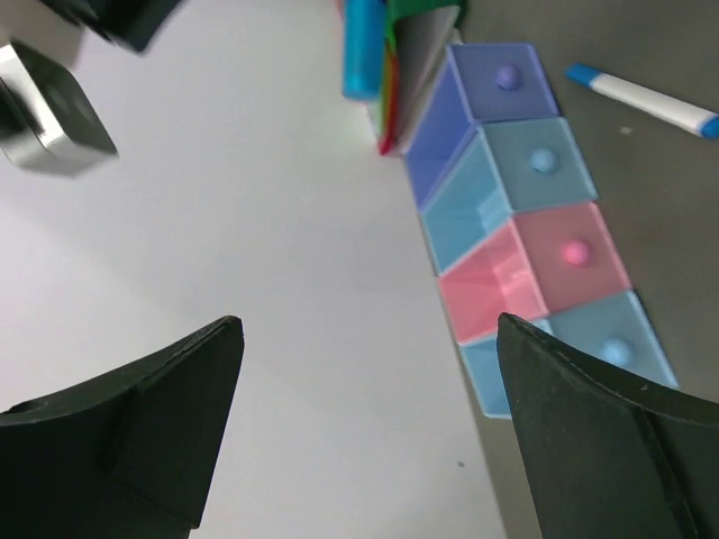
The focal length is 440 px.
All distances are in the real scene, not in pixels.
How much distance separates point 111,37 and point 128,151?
52.1 centimetres

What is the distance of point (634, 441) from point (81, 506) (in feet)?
0.298

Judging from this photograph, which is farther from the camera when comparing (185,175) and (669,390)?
(185,175)

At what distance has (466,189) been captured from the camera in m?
0.441

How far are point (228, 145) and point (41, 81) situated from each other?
1.726ft

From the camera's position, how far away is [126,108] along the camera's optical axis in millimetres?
641

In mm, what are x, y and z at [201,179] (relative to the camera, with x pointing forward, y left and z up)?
(643, 241, 134)

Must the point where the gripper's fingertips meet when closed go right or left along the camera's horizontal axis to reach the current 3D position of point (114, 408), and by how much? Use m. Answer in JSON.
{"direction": "left", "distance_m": 0.046}

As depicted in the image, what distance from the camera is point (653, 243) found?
29.4 centimetres

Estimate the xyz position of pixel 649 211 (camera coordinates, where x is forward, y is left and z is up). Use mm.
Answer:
(291, -191, 39)

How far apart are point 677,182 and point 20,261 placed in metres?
0.715

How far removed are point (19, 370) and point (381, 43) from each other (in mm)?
621

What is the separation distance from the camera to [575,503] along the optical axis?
0.302ft

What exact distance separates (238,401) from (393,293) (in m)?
0.267

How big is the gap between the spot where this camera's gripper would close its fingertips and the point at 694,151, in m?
0.237

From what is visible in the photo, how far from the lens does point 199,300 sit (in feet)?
1.994

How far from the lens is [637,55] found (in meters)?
0.278

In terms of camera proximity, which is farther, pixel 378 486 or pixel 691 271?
pixel 378 486

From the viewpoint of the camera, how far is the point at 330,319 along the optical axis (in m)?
0.638

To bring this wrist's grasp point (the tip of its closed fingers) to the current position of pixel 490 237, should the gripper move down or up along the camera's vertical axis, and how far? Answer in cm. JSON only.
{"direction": "up", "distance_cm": 4.6}

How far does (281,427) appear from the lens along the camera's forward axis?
0.595 metres

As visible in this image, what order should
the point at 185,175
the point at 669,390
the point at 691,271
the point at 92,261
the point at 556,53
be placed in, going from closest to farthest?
the point at 669,390, the point at 691,271, the point at 556,53, the point at 92,261, the point at 185,175

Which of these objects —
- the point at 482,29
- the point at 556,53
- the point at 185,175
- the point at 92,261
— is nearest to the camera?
the point at 556,53

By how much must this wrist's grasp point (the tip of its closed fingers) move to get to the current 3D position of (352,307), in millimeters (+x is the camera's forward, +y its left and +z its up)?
(499, 20, -35)

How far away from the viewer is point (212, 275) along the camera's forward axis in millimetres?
618

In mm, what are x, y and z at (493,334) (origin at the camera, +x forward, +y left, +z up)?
(394, -115, -57)

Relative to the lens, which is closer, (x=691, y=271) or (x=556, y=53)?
(x=691, y=271)
